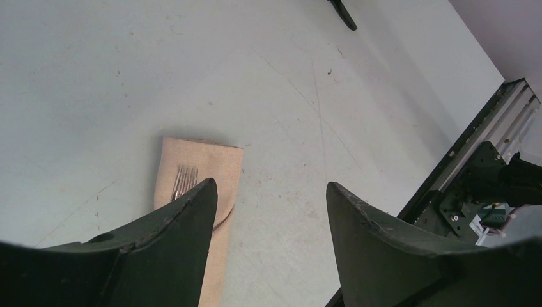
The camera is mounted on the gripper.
Q: which one is more distant the spot at (223, 75) or the spot at (199, 286)
A: spot at (223, 75)
Q: What distance is the spot at (401, 135) from the camera at? Answer in millimetres. Digits only.
A: 480
Q: Checking: how far is the spot at (263, 93) from my camera right now? Answer in millimetres. Digits only.
A: 407
